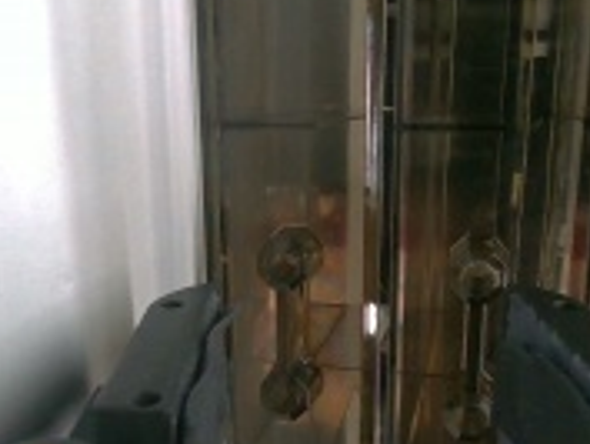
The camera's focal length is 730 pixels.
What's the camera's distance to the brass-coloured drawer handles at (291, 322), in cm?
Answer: Close to 11.9 centimeters.
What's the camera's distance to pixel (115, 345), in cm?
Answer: Close to 9.8 centimeters.
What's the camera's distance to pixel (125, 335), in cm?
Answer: Close to 10.0 centimeters.
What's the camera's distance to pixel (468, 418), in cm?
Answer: Close to 11.4 centimeters.
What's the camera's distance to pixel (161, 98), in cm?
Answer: Close to 12.0 centimeters.
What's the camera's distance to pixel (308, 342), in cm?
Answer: Close to 12.0 centimeters.
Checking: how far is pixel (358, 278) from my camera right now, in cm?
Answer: Depth: 11.4 centimeters.
